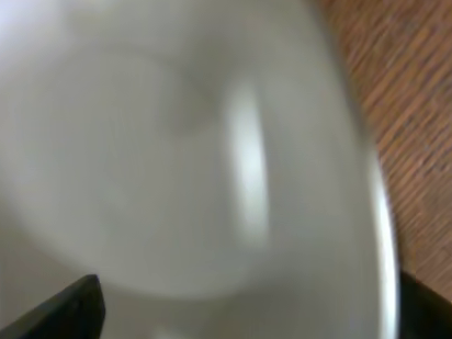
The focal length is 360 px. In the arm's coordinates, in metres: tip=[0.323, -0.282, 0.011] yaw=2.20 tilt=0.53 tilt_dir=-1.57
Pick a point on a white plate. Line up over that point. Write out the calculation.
White plate: pixel (144, 81)
Going straight down, the gripper lands at: (267, 263)
Offset right in the picture ≈ -0.044 m
Offset up in the picture ≈ 0.059 m
Picture right, in the arm's axes = (cos(yaw), sin(yaw)) = (cos(2.20), sin(2.20)) = (-0.589, 0.808)
Picture up, in the arm's axes = (-sin(yaw), cos(yaw)) = (-0.808, -0.589)
Move = offset right * picture right + offset up * picture up = -0.044 * (-0.589, 0.808) + 0.059 * (-0.808, -0.589) = (-0.022, -0.070) m
New position = tip + move = (0.323, -0.282) + (-0.022, -0.070) = (0.301, -0.352) m
Length of the move = sqrt((-0.022)^2 + (-0.070)^2) = 0.073 m
Lined up before the move (within 0.02 m)? 0.073 >= 0.02, so no
